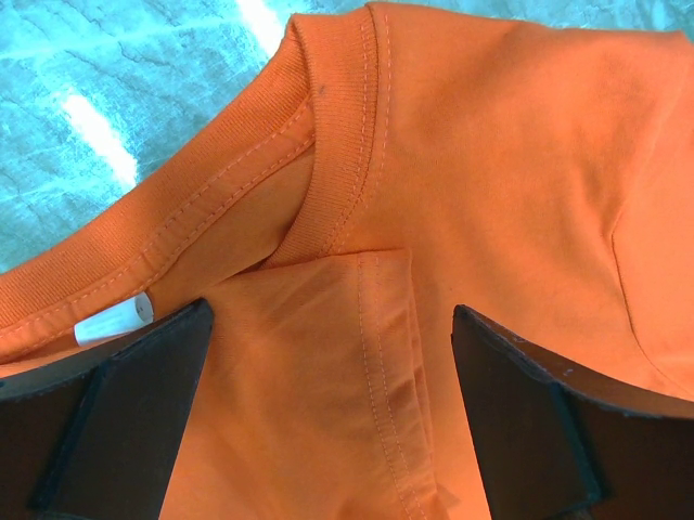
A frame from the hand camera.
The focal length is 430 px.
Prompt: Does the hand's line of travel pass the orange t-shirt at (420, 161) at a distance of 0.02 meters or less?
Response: no

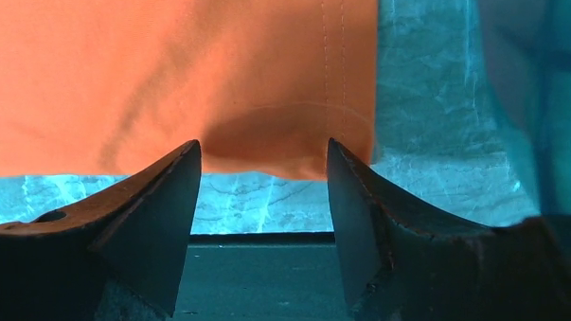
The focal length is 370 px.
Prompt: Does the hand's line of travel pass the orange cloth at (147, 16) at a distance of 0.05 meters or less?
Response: no

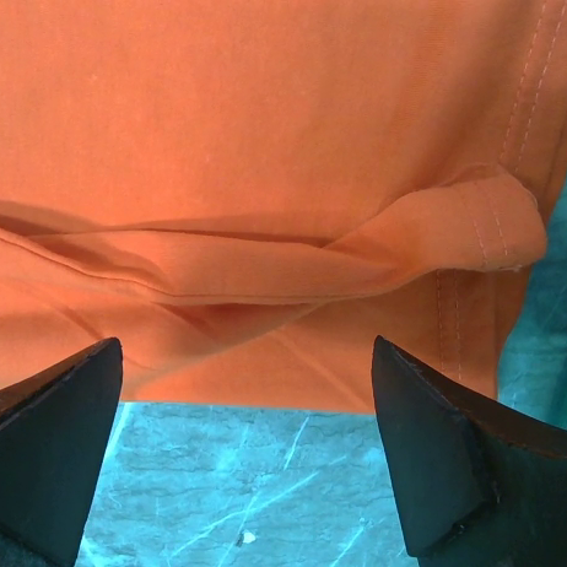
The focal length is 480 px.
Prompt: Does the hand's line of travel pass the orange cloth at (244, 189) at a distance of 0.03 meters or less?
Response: yes

